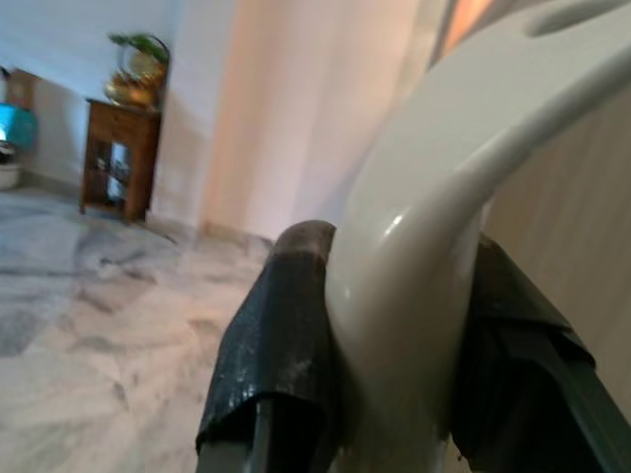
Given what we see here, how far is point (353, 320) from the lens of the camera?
57 mm

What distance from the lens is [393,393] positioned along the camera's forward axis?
61 millimetres

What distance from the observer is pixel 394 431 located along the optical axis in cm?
6.4

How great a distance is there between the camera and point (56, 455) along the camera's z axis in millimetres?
1008

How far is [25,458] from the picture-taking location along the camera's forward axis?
0.984 m

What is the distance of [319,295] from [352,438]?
0.022 m

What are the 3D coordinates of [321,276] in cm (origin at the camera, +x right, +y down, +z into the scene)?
(0.1, 0.6, 6.9)

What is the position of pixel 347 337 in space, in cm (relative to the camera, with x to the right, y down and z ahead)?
(0.5, 1.4, 5.8)

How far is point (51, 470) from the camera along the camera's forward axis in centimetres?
97.2

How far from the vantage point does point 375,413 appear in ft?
0.203

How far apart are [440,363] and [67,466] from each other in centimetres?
121.9

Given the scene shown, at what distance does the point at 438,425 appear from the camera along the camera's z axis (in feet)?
0.220

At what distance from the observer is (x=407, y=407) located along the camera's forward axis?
0.205 ft

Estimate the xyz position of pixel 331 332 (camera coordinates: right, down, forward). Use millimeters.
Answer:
(2, 14, 60)

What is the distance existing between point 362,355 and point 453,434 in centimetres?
2.5
